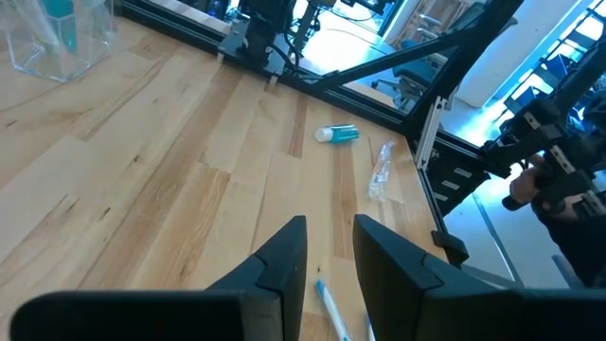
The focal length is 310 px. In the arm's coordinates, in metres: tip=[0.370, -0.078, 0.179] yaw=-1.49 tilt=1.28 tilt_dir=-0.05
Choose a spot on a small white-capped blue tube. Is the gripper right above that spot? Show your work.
Small white-capped blue tube: pixel (323, 290)
Spot straight below the gripper: below the picture
Error right in the picture ≈ 0.085 m
Error up in the picture ≈ 0.093 m
Picture right, in the arm's axes = (cos(yaw), sin(yaw)) = (cos(-1.49), sin(-1.49)) = (0.081, -0.997)
Picture up, in the arm's axes = (-sin(yaw), cos(yaw)) = (0.997, 0.081)
Move = error right · picture right + error up · picture up = 0.085 · (0.081, -0.997) + 0.093 · (0.997, 0.081) = (0.100, -0.077) m
Goal = tip + move = (0.370, -0.078) + (0.100, -0.077) = (0.470, -0.155) m
Length of the move = √(0.100² + (-0.077)²) = 0.126 m
Lined up (within 0.02 m)? 0.126 ≥ 0.02, so no
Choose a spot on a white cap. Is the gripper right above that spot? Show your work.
White cap: pixel (325, 132)
Spot straight below the gripper: below the picture
Error right in the picture ≈ 0.090 m
Error up in the picture ≈ 0.367 m
Picture right, in the arm's axes = (cos(yaw), sin(yaw)) = (cos(-1.49), sin(-1.49)) = (0.081, -0.997)
Picture up, in the arm's axes = (-sin(yaw), cos(yaw)) = (0.997, 0.081)
Move = error right · picture right + error up · picture up = 0.090 · (0.081, -0.997) + 0.367 · (0.997, 0.081) = (0.373, -0.060) m
Goal = tip + move = (0.370, -0.078) + (0.373, -0.060) = (0.743, -0.138) m
Length of the move = √(0.373² + (-0.060)²) = 0.378 m
Lined up (within 0.02 m)? 0.378 ≥ 0.02, so no
